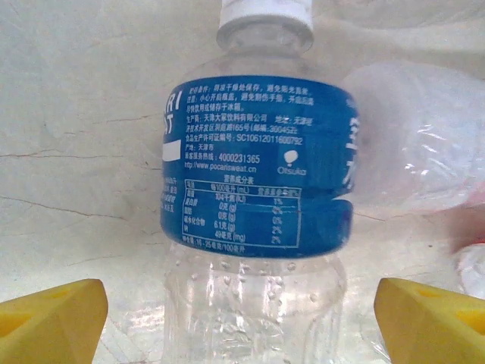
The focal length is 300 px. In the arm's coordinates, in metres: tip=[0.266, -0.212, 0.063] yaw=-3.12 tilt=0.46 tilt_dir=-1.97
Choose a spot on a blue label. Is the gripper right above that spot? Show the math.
Blue label: pixel (260, 148)
Where the gripper would land: (220, 256)
Offset right in the picture ≈ 0.001 m
Offset up in the picture ≈ 0.044 m
Picture right, in the arm's axes = (cos(yaw), sin(yaw)) = (cos(-3.12), sin(-3.12)) = (-1.000, -0.022)
Picture up, in the arm's axes = (-sin(yaw), cos(yaw)) = (0.022, -1.000)
Move = offset right * picture right + offset up * picture up = 0.001 * (-1.000, -0.022) + 0.044 * (0.022, -1.000) = (0.000, -0.044) m
Goal = tip + move = (0.266, -0.212) + (0.000, -0.044) = (0.266, -0.256) m
Distance to move = sqrt(0.000^2 + (-0.044)^2) = 0.044 m
Lined up (within 0.02 m)? 0.044 >= 0.02, so no
